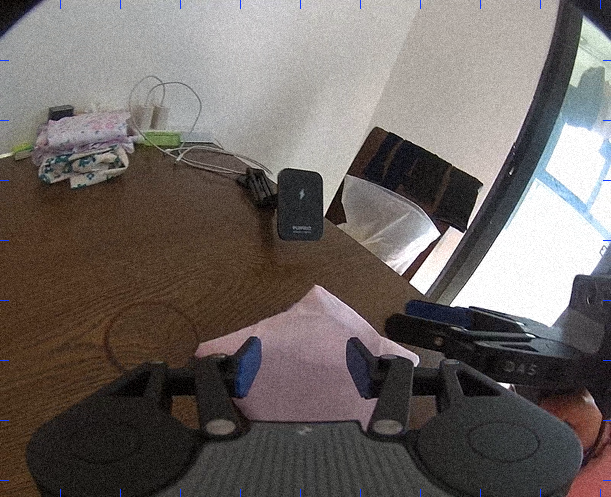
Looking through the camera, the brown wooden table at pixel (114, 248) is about 24.6 centimeters away.
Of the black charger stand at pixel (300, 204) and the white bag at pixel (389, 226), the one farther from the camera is the white bag.
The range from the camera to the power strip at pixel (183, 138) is 57.2 centimeters.
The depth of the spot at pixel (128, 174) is 37.9 centimeters.
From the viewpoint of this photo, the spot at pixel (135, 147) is 47.4 centimeters away.
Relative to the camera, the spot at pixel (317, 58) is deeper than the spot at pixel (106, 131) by 41.3 centimeters.
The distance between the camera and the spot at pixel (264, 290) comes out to 28.0 centimeters.
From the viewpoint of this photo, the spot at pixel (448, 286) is 108.8 centimeters away.
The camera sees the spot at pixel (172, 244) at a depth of 28.5 centimeters.
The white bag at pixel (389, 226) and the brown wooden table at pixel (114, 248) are 60.4 centimeters apart.
